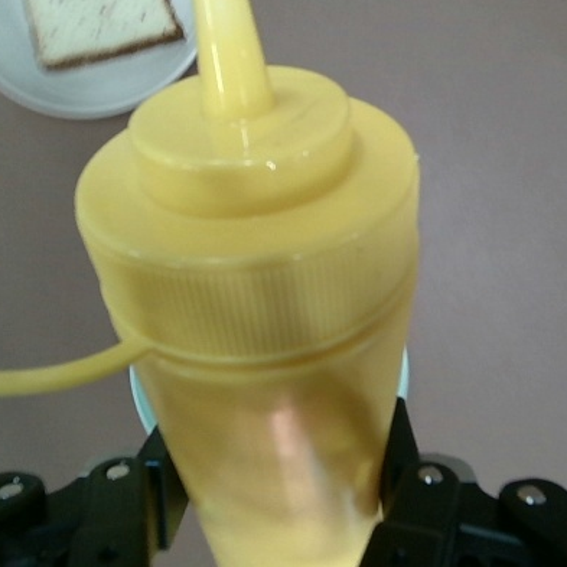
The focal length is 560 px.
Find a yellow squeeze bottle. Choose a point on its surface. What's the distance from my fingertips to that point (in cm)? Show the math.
Where the fingertips would meet: at (292, 426), depth ≈ 16.4 cm
Yellow squeeze bottle: at (247, 212), depth ≈ 8.2 cm
Forward = object depth − fingertip depth = 8.2 − 16.4 = -8.2 cm
Right of the fingertips ≈ -0.1 cm
Down from the fingertips ≈ -6.1 cm
Straight-line distance = √(forward² + right² + down²) = √((-8.2)² + (-0.1)² + (-6.1)²) = 10.2 cm
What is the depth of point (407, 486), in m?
0.111
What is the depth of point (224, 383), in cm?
9.2
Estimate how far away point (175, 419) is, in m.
0.106
